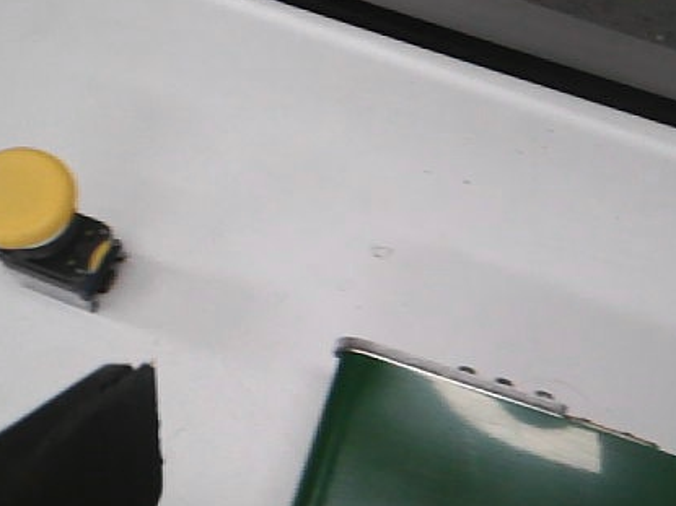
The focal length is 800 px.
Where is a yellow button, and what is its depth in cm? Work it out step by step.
Position in the image: (20, 191)
Edges: (17, 148), (17, 248)
Span in pixels = 248 - 148 = 100 px
Physical span ≈ 3.7 cm
Depth = focal length * physical span / span in pixels = 800 * 3.7 / 100 = 29.6 cm
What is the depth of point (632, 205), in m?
0.395
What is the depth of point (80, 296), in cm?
32.4
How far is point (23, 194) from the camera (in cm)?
28.0
